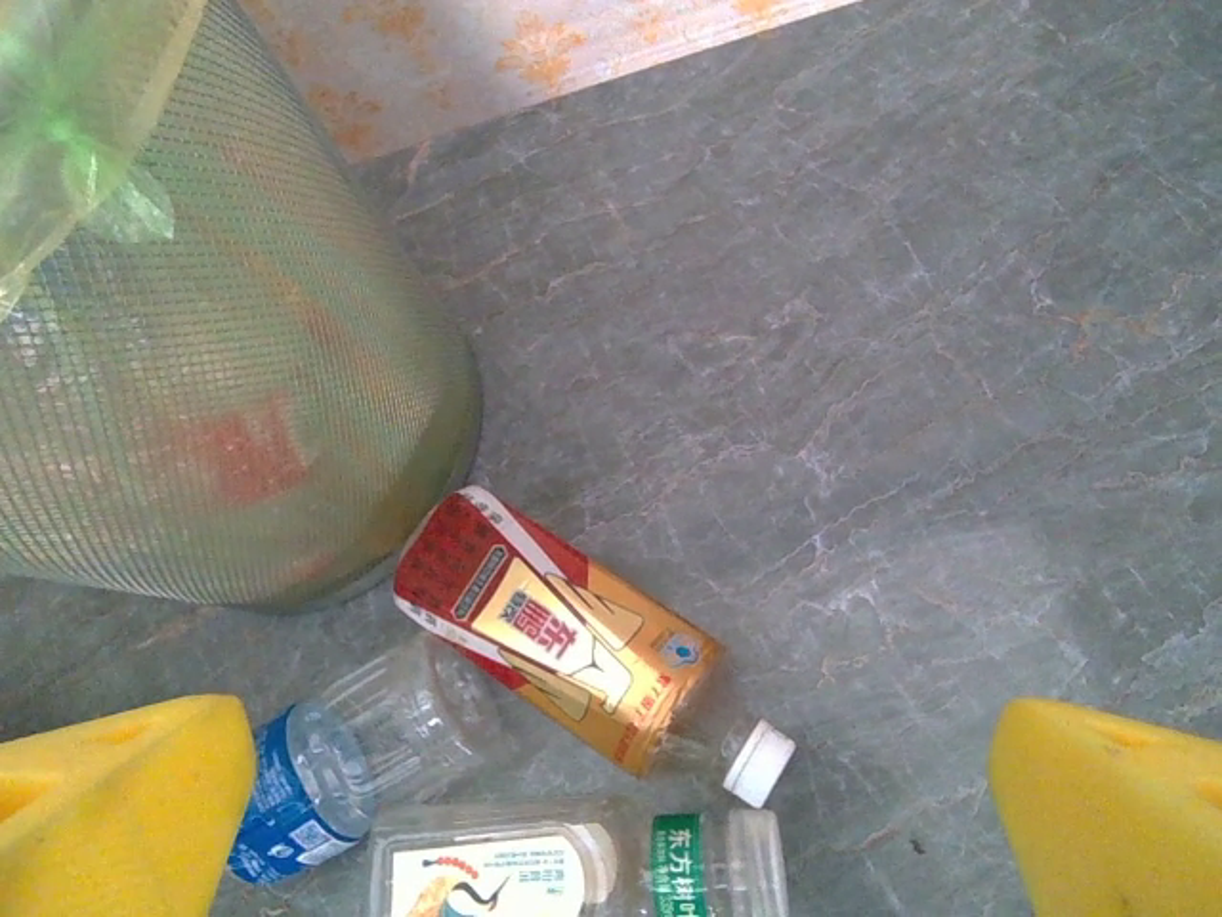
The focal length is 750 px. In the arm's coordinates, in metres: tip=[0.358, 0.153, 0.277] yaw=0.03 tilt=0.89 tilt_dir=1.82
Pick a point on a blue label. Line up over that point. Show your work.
Blue label: at (287, 839)
Going straight down, the gripper lands at: (769, 760)
Offset right in the image ≈ -0.200 m
Offset up in the image ≈ -0.029 m
Image right, in the arm's axes = (cos(yaw), sin(yaw)) = (cos(0.03), sin(0.03)) = (1.000, 0.030)
Image up, in the arm's axes = (-sin(yaw), cos(yaw)) = (-0.030, 1.000)
Move = offset right · image right + offset up · image up = -0.200 · (1.000, 0.030) + (-0.029) · (-0.030, 1.000) = (-0.199, -0.035) m
New position = tip + move = (0.358, 0.153) + (-0.199, -0.035) = (0.159, 0.118) m
Distance to move = √((-0.199)² + (-0.035)²) = 0.202 m
Lined up before the move (within 0.02 m)? 0.202 ≥ 0.02, so no
